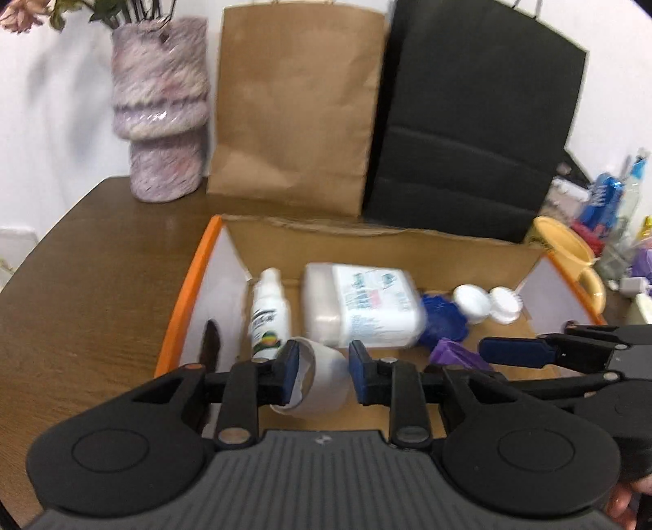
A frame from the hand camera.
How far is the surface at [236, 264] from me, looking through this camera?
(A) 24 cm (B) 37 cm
A
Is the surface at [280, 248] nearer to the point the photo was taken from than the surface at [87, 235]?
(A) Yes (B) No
A
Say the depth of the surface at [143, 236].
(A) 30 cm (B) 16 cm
A
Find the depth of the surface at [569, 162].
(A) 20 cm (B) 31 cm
B
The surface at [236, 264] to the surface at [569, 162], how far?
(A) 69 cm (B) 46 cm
B
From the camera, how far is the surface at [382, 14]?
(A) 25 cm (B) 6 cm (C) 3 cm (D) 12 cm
A
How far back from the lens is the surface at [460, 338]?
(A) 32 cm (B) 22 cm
B
